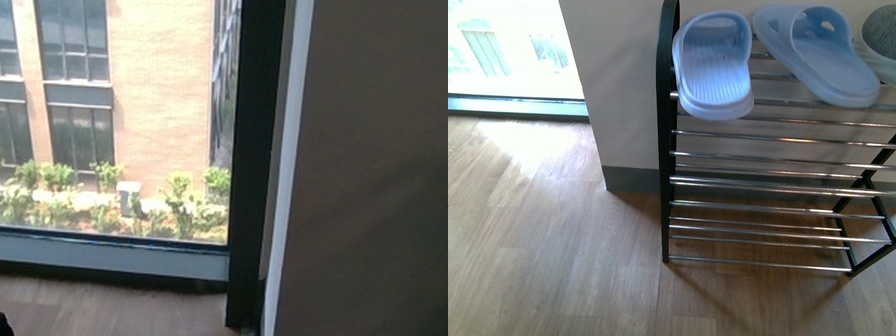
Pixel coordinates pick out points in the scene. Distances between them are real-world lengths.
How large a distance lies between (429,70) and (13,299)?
2.612 feet

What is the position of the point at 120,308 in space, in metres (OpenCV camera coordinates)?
(-0.177, 0.239, 0.988)

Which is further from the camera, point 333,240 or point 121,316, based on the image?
point 121,316

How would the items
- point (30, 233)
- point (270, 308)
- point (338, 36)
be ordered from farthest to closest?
1. point (30, 233)
2. point (270, 308)
3. point (338, 36)

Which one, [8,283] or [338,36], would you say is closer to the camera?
[338,36]

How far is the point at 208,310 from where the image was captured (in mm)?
988

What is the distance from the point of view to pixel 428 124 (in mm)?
524

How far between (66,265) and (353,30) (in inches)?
29.80

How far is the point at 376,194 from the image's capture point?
0.56 meters

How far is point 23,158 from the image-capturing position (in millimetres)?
1090

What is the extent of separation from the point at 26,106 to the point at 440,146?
0.74 metres

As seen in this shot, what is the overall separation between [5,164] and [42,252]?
0.588ft

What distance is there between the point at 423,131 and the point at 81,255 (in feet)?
2.48

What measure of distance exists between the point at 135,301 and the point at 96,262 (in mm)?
125

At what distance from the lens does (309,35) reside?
508 mm

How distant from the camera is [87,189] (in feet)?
3.63

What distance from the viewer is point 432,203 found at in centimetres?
55.8

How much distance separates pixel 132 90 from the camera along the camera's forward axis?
38.95 inches

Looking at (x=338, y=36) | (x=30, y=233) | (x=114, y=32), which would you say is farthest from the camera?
(x=30, y=233)

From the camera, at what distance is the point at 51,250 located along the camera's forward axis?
111.1cm

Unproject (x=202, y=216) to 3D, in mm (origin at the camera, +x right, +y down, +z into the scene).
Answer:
(-42, 91, 1105)

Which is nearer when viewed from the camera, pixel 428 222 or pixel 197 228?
pixel 428 222

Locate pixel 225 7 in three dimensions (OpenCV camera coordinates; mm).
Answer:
(1, -235, 890)
